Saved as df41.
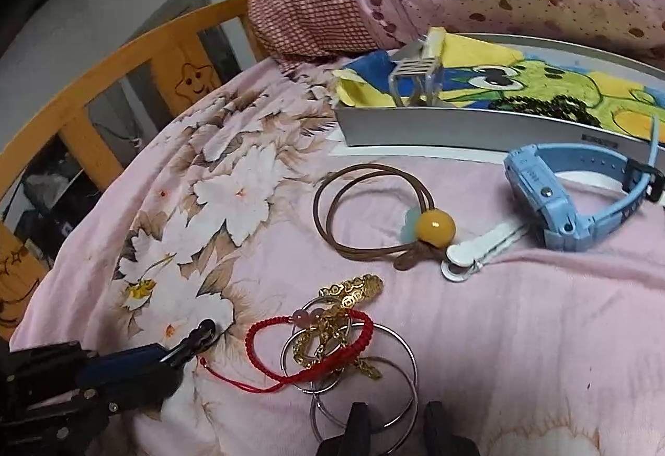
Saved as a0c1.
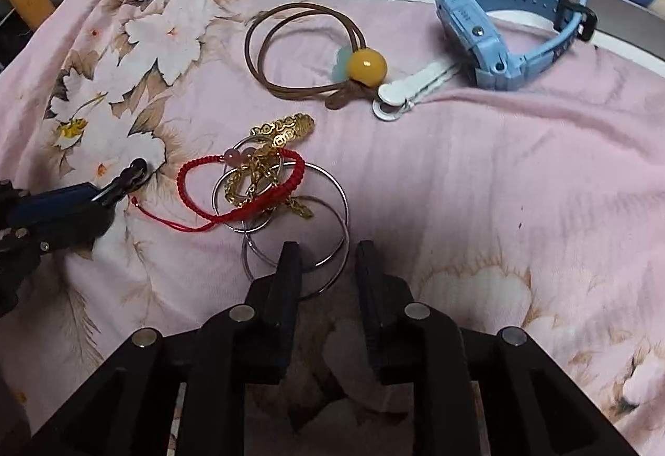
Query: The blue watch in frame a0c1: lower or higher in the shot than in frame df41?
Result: higher
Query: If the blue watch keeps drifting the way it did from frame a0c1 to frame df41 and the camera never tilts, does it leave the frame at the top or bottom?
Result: bottom
